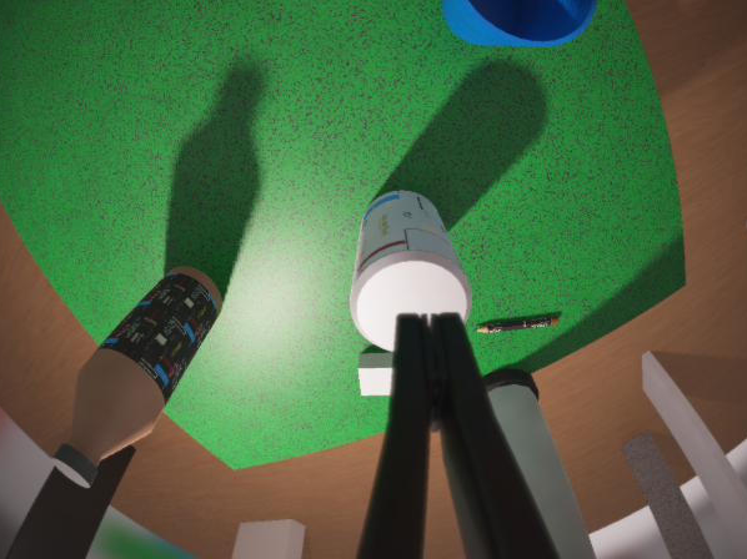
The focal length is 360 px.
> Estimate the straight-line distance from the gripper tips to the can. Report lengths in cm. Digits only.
8.6
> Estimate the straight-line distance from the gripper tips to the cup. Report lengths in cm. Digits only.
25.4
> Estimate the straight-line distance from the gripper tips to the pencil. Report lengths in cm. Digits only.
27.4
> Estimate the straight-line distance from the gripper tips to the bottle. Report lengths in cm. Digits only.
21.4
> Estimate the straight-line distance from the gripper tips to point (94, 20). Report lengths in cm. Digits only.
38.5
